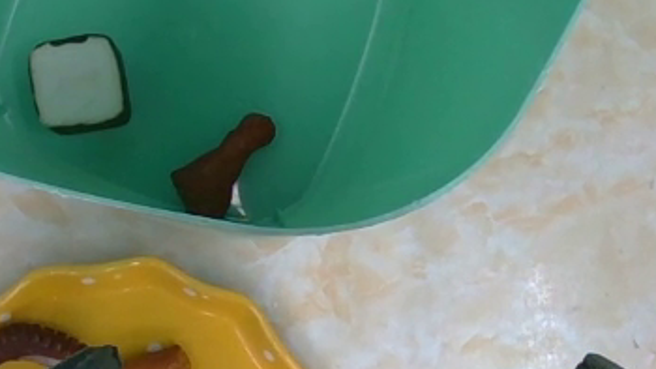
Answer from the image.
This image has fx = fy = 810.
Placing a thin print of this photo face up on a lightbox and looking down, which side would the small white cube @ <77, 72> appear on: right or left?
left
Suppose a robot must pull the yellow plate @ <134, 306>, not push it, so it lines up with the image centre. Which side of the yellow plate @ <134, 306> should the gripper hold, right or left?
right
